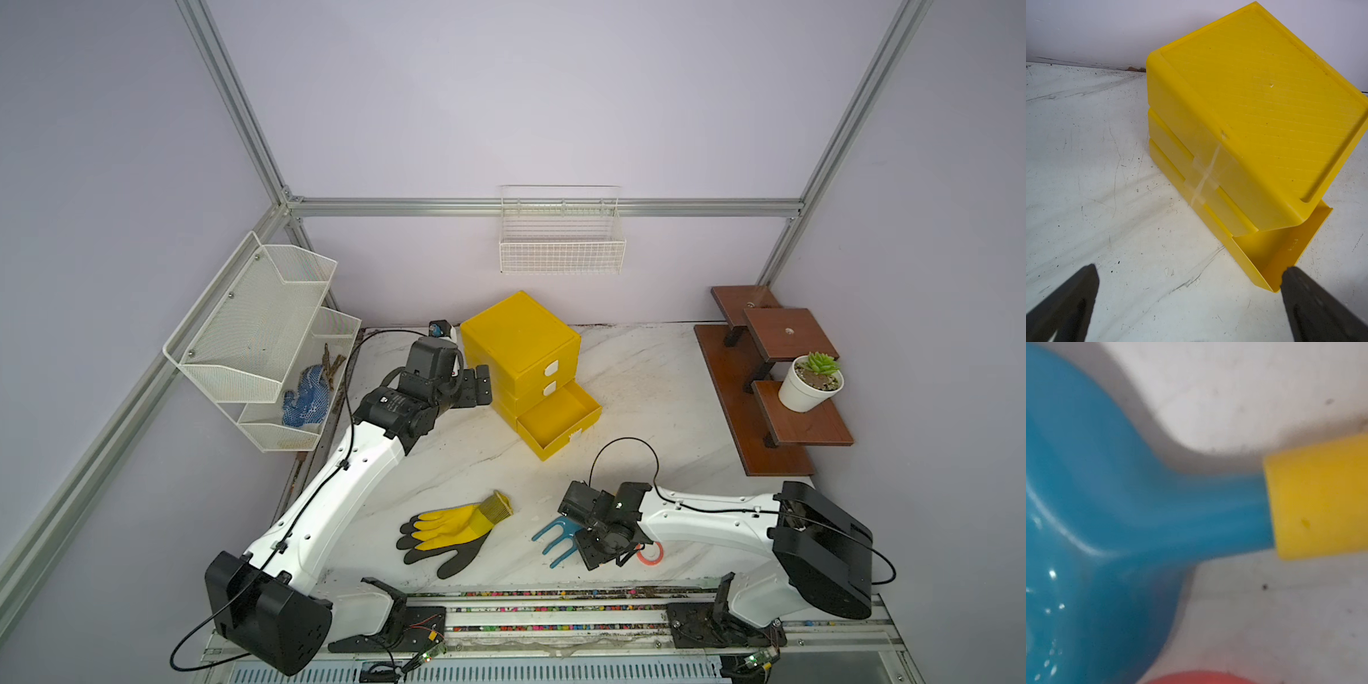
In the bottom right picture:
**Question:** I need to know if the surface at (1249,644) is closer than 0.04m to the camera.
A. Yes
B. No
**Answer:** B

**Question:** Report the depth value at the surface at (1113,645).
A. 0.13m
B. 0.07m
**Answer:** B

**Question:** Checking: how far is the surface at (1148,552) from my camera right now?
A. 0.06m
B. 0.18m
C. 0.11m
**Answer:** A

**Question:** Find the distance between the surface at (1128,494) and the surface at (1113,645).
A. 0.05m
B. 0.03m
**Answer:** B

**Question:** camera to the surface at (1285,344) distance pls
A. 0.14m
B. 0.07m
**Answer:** B

